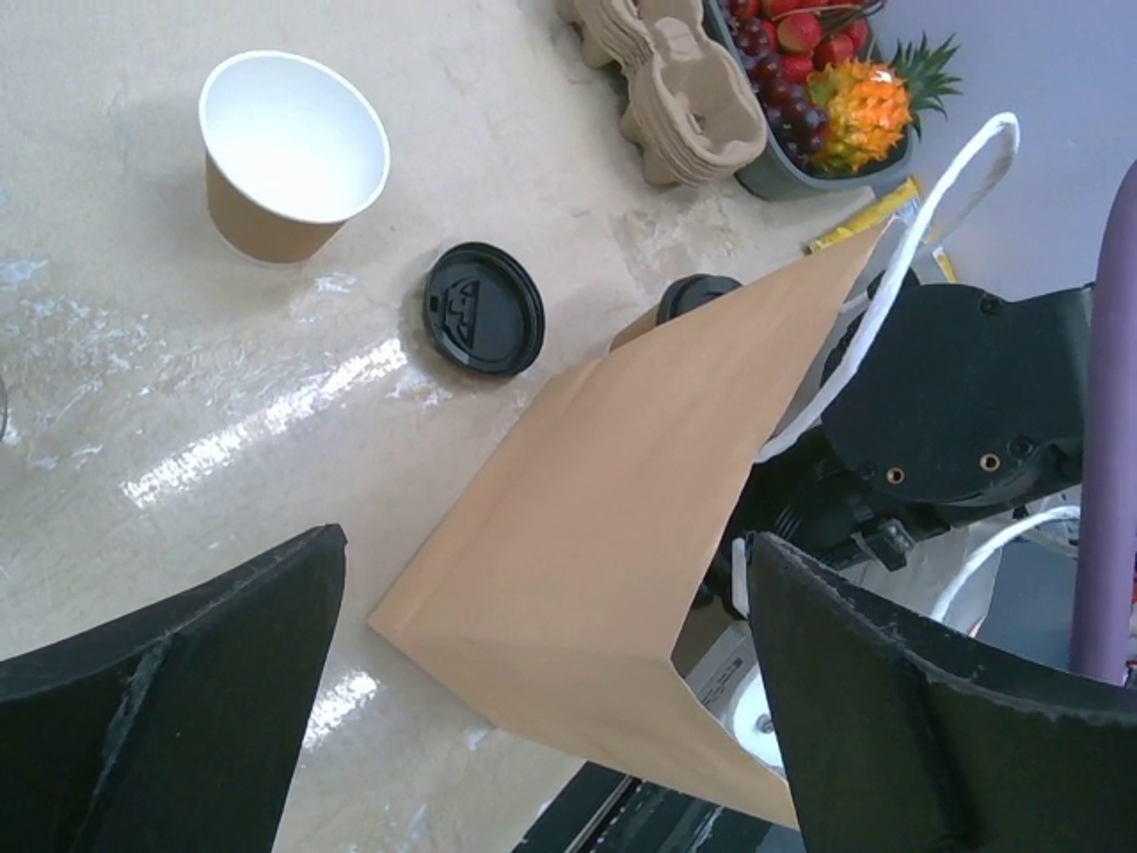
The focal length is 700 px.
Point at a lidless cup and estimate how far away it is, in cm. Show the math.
Location: (294, 151)
Endpoints: (206, 163), (388, 144)
Apparent span = sqrt((388 - 206)**2 + (163 - 144)**2) = 183 px
Real span ~ 8.7 cm
Depth = focal length * real span / apparent span = 700 * 8.7 / 183 = 33.3 cm
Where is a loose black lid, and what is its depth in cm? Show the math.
Location: (484, 308)
Endpoints: (483, 244), (483, 374)
Apparent span = 374 - 244 = 130 px
Real span ~ 8.9 cm
Depth = focal length * real span / apparent span = 700 * 8.9 / 130 = 47.9 cm
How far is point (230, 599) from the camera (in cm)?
10.1
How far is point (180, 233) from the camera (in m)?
0.380
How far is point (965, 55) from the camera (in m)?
0.711
